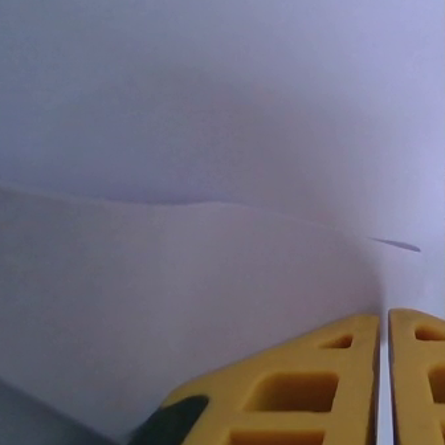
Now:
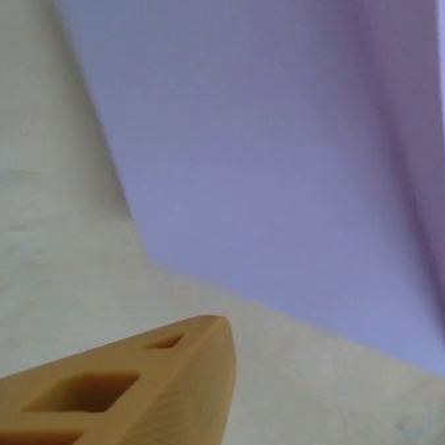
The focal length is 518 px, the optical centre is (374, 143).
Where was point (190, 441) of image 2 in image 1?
on the gripper
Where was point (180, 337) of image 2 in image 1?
on the gripper
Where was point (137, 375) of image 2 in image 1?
on the gripper
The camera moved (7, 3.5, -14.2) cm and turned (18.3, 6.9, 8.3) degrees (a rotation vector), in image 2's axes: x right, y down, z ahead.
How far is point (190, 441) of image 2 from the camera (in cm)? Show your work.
In image 1: it moves with the camera, so can't triangulate
Depth ~ 7.5 cm
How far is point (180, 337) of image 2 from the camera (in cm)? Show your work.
In image 1: it moves with the camera, so can't triangulate
Depth ~ 8.1 cm
